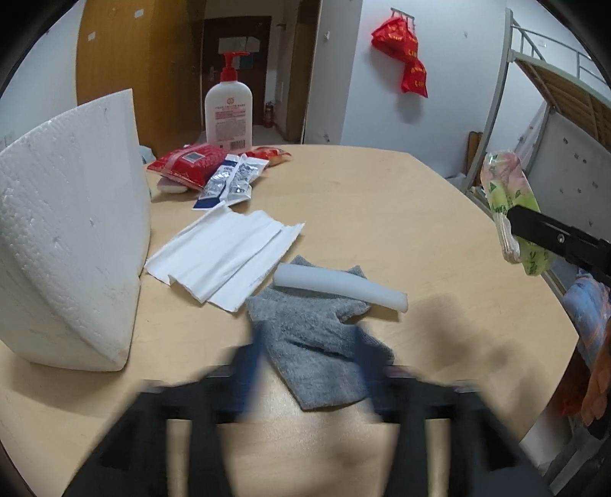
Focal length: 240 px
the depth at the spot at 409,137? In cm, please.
Its depth is about 154.0 cm.

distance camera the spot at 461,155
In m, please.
Somewhere near 1.773 m.

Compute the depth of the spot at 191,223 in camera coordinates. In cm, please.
22.4 cm, roughly.

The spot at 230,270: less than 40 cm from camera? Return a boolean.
True

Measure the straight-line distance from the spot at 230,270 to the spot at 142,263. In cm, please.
Estimated: 9.3 cm.

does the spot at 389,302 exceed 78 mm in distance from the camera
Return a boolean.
True

